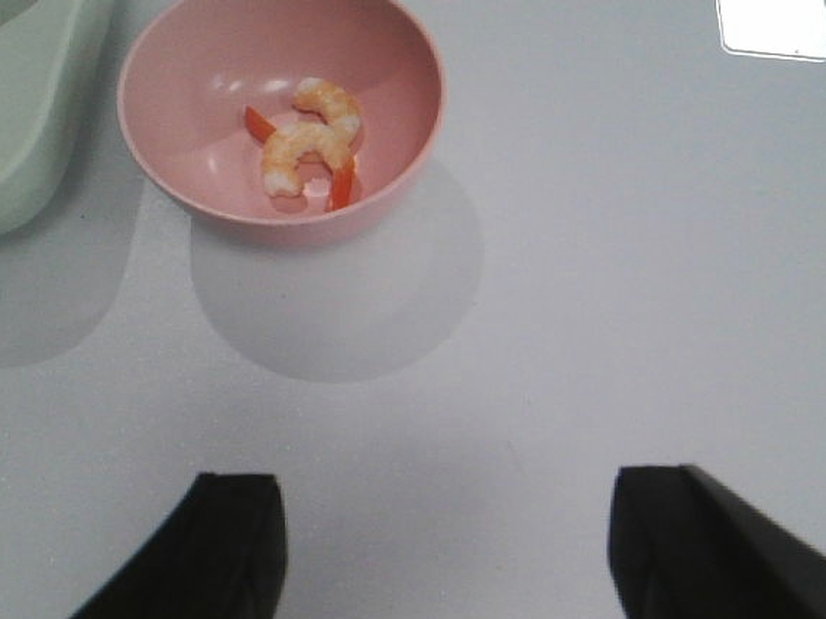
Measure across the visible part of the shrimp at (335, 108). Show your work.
Actual size ≈ 3.7 cm
Endpoints: (298, 83), (359, 125)
Size in pixels = √((359 - 298)² + (125 - 83)²) = 74 px
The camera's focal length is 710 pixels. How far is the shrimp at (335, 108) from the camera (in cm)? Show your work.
Depth = focal length × actual size / size in pixels = 710 × 3.7 / 74 = 35.5 cm
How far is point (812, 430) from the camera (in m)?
0.32
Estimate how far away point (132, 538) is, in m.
0.28
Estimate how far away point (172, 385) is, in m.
0.31
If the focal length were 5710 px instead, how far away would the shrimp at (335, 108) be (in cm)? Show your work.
Depth = focal length × actual size / size in pixels = 5710 × 3.7 / 74 = 285.5 cm
